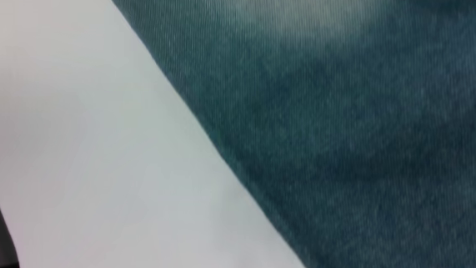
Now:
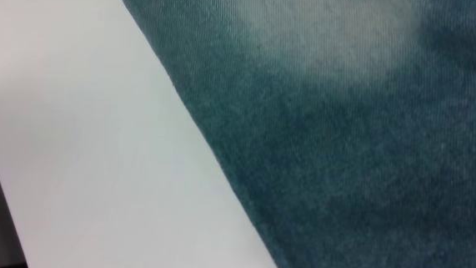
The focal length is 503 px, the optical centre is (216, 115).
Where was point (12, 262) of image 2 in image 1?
[8, 262]
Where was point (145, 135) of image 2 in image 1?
[127, 112]
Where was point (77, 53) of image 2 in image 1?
[56, 36]
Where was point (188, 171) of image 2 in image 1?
[171, 144]
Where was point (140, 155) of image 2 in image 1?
[123, 132]
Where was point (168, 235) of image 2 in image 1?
[155, 207]
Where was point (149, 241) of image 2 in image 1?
[136, 215]
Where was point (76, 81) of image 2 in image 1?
[56, 64]
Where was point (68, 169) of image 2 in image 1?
[53, 151]
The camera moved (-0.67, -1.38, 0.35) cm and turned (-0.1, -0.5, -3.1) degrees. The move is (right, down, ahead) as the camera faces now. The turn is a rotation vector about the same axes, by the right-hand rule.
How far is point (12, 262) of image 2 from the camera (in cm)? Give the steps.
Same point in image 1: (8, 262)
Lens distortion: small
Corrected for the turn = (8, 262) rotated by (0.1, 0.5, 3.1) degrees = (6, 249)
Parallax in y = 249 - 262 = -13 px
Pixels from centre = 249 - 115 = 134 px
Depth = (focal length × move down - pixels from centre × move ahead) / parallax = (503 × (-1.38) - 134 × 0.35) / (-13) = (-694.14 - 46.9) / (-13) = -741.04 / (-13) = 57.0 cm
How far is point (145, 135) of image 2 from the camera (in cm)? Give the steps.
Same point in image 1: (127, 112)
Lens distortion: small
Corrected for the turn = (127, 112) rotated by (0.1, 0.5, 3.1) degrees = (132, 106)
Parallax in y = 106 - 135 = -29 px
Pixels from centre = 106 - 115 = -9 px
Depth = (focal length × move down - pixels from centre × move ahead) / parallax = (503 × (-1.38) - (-9) × 0.35) / (-29) = (-694.14 - (-3.15)) / (-29) = -690.99 / (-29) = 23.8 cm
